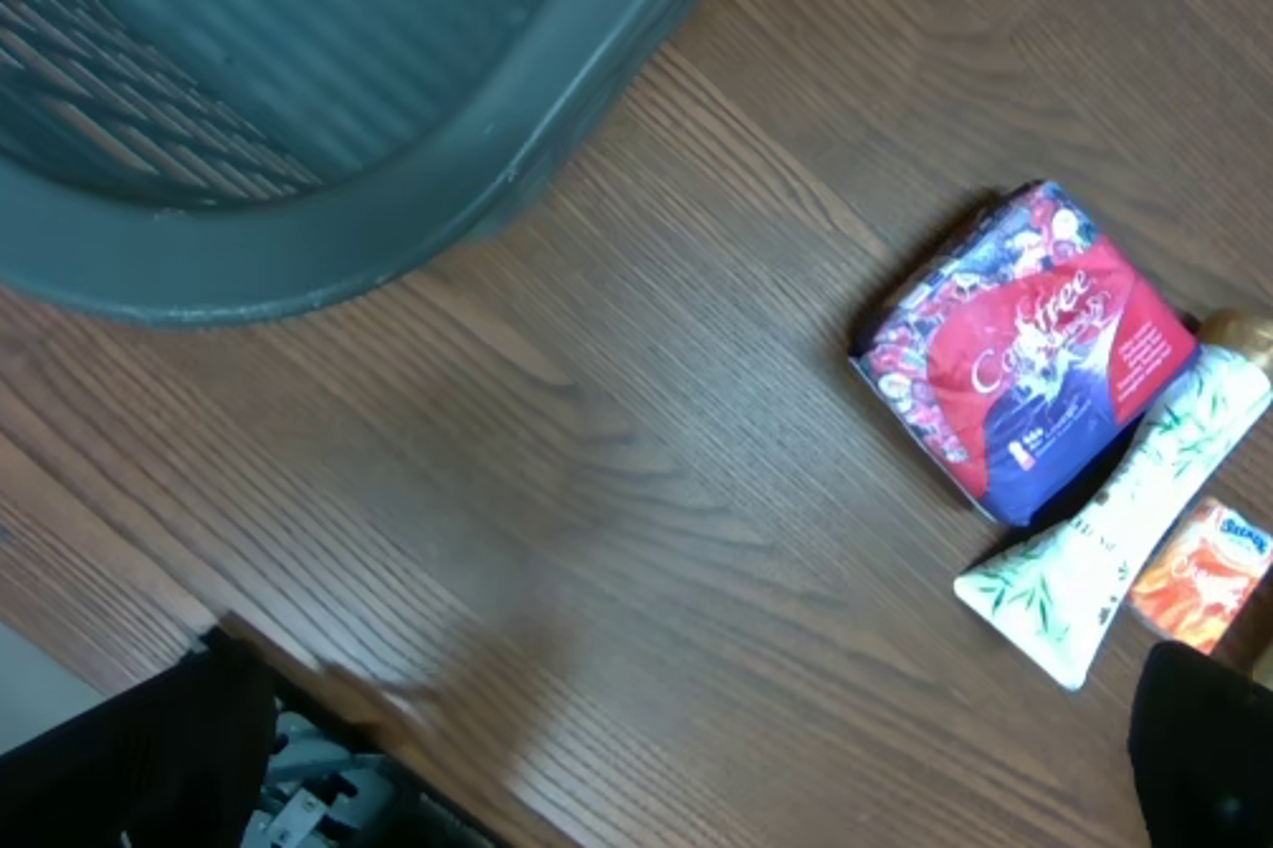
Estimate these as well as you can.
Q: To slide the tube away from the centre of the photo, which side of it should I push, right or left?
A: left
Q: If the items were listed from top to bottom as they appear in the image, would the tube come before the packet located at (1026, 345)?
A: no
